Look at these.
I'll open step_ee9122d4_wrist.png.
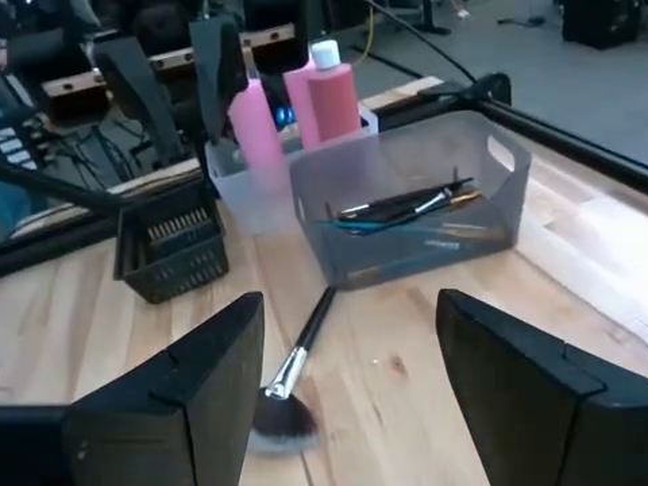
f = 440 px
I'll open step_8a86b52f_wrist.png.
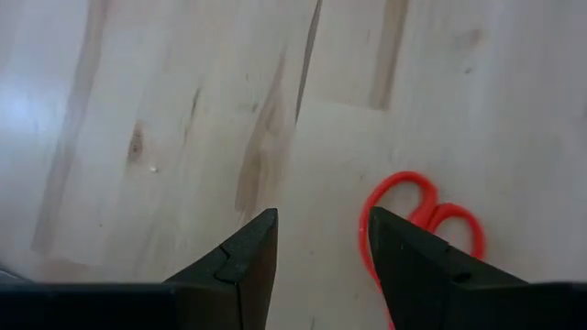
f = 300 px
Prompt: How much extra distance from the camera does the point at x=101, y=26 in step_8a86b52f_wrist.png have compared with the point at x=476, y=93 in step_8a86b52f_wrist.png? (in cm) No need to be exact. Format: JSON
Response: {"value_cm": 3}

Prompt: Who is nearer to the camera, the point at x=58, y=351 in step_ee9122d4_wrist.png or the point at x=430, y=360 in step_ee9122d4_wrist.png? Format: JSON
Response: {"value": "point at x=430, y=360 in step_ee9122d4_wrist.png"}

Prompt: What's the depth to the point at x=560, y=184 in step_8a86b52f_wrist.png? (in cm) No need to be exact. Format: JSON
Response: {"value_cm": 13}

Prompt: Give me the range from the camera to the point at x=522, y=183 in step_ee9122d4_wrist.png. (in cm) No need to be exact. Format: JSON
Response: {"value_cm": 36}

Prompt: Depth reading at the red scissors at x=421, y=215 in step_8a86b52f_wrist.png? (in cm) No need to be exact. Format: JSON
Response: {"value_cm": 14}

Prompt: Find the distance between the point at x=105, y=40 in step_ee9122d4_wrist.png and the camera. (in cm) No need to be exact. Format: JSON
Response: {"value_cm": 27}

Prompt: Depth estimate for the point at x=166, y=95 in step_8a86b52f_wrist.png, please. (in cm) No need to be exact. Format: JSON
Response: {"value_cm": 16}

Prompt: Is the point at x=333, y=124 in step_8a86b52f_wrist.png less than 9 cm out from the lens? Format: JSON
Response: {"value": false}

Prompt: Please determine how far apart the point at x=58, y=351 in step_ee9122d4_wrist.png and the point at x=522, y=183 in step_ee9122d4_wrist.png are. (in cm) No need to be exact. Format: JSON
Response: {"value_cm": 46}

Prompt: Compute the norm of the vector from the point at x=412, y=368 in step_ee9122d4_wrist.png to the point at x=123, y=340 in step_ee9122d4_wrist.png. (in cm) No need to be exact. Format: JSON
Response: {"value_cm": 27}

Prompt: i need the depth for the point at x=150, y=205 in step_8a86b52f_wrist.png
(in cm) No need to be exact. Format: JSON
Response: {"value_cm": 15}

